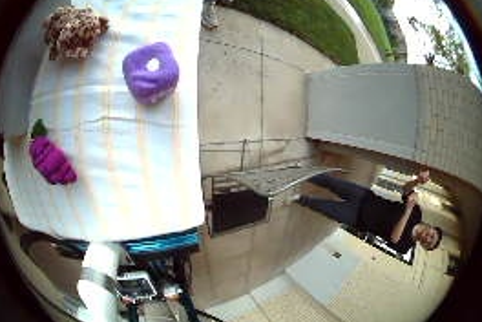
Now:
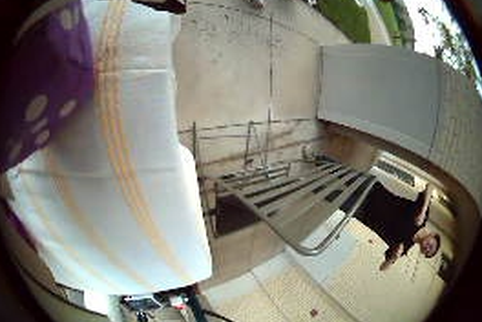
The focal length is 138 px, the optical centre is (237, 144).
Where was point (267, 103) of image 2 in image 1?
[259, 124]
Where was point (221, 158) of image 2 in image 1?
[219, 170]
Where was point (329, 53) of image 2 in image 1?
[315, 78]
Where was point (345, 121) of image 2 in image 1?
[333, 138]
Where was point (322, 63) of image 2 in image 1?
[308, 88]
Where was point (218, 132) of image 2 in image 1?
[216, 148]
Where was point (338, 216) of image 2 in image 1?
[339, 236]
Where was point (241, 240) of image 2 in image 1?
[238, 257]
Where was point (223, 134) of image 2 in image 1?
[221, 149]
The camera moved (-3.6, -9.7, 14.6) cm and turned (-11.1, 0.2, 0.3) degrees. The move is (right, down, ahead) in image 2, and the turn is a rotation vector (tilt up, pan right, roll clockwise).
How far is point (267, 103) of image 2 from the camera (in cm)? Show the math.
Same point in image 1: (259, 124)
Lens distortion: small
With the camera's turn undone = (259, 124) rotated by (11.1, -0.2, -0.3) degrees = (259, 95)
Disparity in x = 259 - 267 = -8 px, too small to triangulate
Depth by eye ≈ 102.3 cm
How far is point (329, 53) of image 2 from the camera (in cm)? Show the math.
Same point in image 1: (315, 78)
Lens distortion: too large to triangulate
Depth by eye ≈ 102.9 cm
